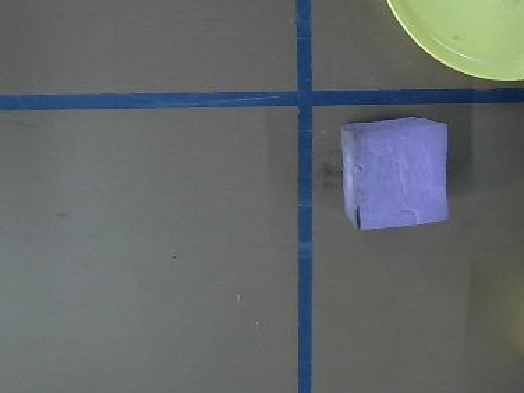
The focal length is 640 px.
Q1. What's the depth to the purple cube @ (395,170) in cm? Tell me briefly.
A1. The depth of the purple cube @ (395,170) is 39 centimeters.

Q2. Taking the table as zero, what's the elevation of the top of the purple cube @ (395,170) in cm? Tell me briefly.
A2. The top of the purple cube @ (395,170) is 6 centimeters above the table.

